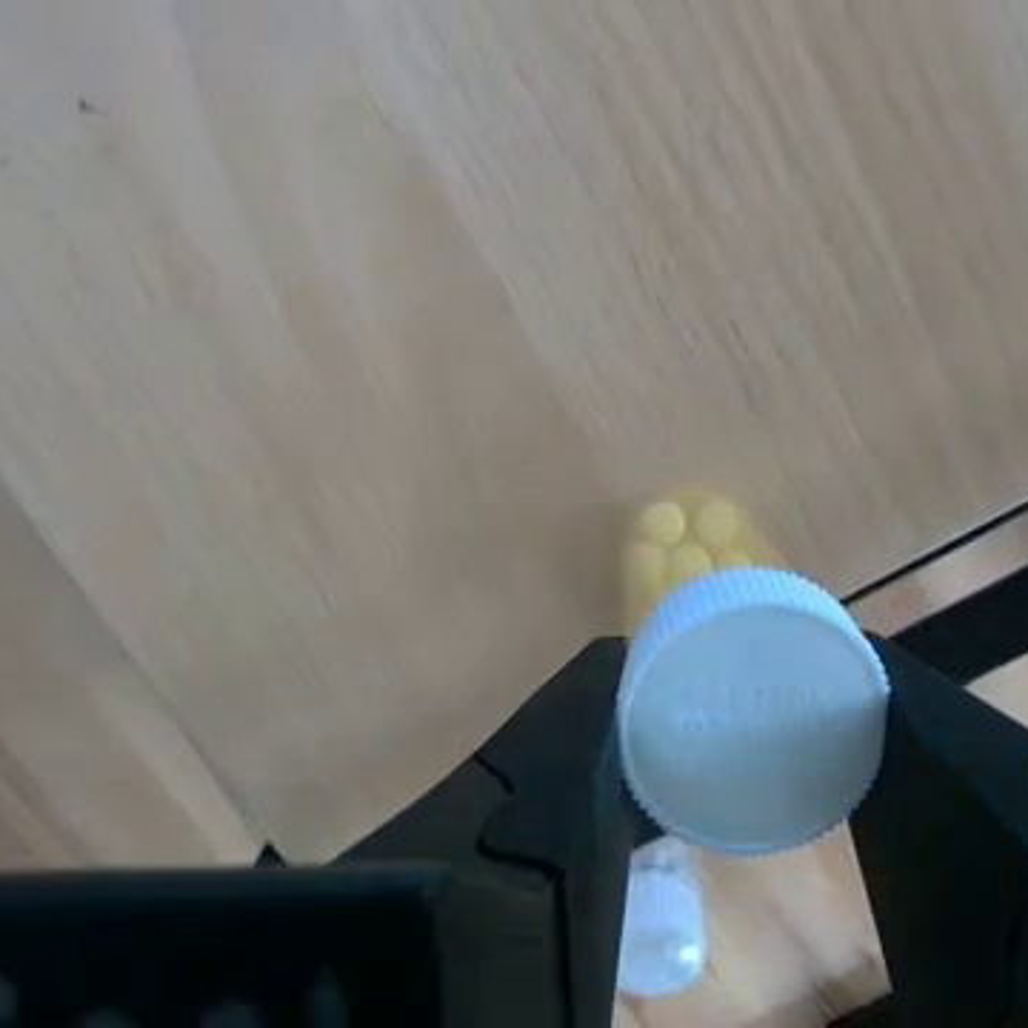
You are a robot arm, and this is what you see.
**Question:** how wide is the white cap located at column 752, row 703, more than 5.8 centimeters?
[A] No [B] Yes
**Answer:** [A] No

